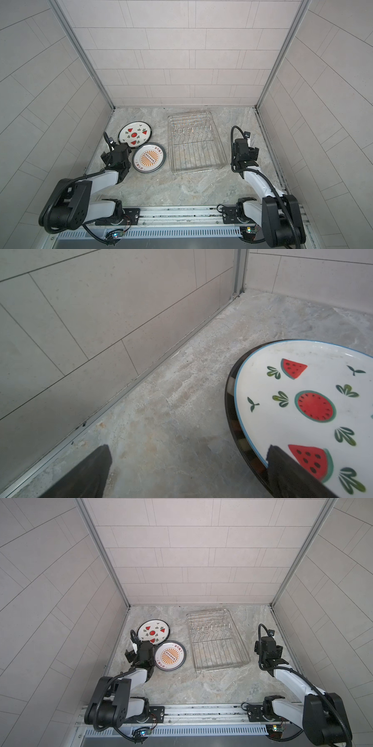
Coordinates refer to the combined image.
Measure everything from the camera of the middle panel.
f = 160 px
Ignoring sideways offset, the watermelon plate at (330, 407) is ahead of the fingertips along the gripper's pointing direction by eight centimetres.
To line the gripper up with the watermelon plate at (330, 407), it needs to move seventeen centimetres to the right.
